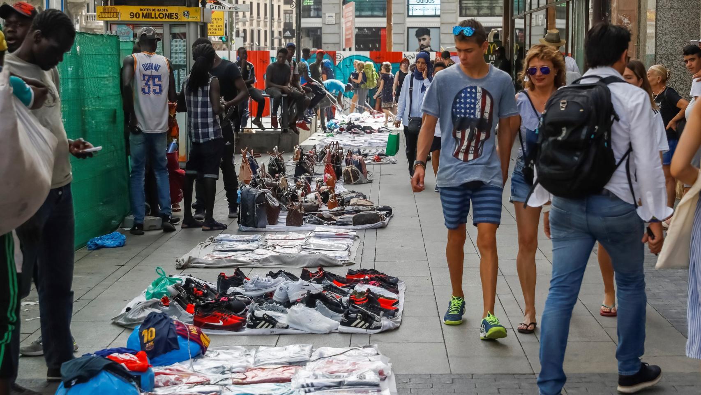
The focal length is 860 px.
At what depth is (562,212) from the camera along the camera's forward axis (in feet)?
13.6

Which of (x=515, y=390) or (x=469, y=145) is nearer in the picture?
(x=515, y=390)

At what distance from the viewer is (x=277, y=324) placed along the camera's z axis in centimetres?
571

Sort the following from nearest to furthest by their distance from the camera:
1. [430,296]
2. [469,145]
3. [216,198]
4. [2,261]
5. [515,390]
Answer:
[2,261]
[515,390]
[469,145]
[430,296]
[216,198]

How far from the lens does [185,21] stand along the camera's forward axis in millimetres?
12422

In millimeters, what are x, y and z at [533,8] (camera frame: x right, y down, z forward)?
(4178, -4328, 19594)

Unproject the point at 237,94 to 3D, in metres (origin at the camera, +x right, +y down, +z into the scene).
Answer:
(-1.25, -1.14, 9.52)

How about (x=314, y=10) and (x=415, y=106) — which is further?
(x=314, y=10)

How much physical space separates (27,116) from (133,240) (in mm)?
5175

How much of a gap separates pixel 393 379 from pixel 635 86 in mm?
1986

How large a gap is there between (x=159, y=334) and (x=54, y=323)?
0.59m

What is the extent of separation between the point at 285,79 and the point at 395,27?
1637 inches

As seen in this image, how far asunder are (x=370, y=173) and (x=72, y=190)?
7.04 m

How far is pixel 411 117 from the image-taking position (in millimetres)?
12477

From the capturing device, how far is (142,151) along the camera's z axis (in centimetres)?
911

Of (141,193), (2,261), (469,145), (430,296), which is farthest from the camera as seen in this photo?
(141,193)

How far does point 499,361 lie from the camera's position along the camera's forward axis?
196 inches

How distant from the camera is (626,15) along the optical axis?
40.0 ft

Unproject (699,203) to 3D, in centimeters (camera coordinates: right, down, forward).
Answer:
(149, 3, 367)

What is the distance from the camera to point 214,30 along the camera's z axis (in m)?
23.7

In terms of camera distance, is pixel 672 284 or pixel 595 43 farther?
pixel 672 284

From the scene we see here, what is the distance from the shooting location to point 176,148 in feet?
34.0

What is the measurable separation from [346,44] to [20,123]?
3010 cm
